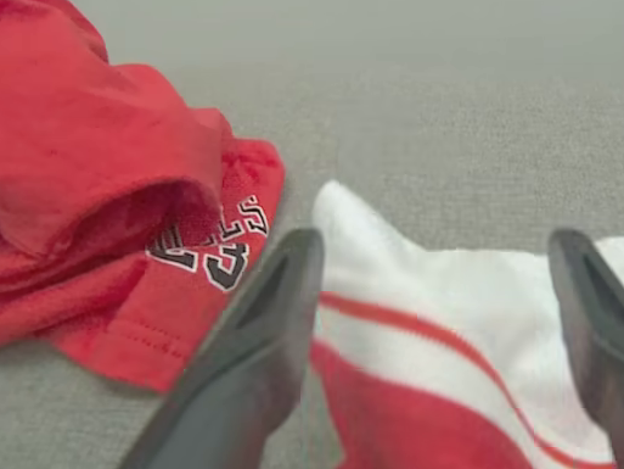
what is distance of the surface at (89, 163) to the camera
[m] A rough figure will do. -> About 0.21 m.
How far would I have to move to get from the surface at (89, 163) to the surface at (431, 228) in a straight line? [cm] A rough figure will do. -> About 13 cm.
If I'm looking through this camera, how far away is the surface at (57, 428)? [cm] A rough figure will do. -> About 21 cm.
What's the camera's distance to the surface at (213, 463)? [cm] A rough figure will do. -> About 7 cm.
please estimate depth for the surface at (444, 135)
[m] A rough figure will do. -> About 0.32 m.
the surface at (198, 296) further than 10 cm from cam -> Yes.
